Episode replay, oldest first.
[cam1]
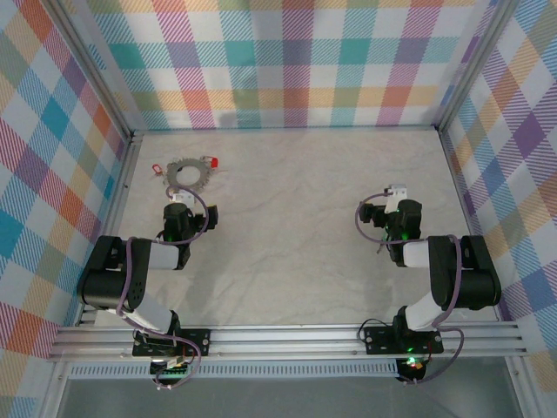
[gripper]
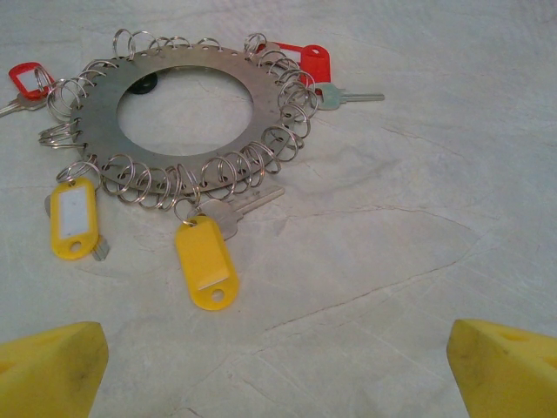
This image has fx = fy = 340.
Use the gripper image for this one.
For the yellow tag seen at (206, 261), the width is 2.1 centimetres.
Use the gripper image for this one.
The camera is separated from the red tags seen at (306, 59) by 25.4 centimetres.
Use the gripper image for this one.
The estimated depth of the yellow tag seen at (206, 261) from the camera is 15.2 centimetres.
